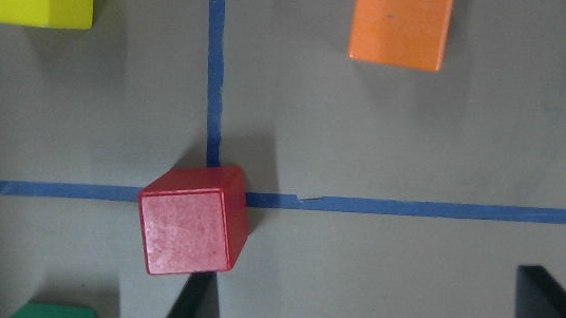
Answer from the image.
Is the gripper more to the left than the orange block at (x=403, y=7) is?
Yes

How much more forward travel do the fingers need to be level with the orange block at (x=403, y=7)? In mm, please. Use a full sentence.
The remaining forward travel before the fingers are even with the orange block at (x=403, y=7) is 100 millimetres.

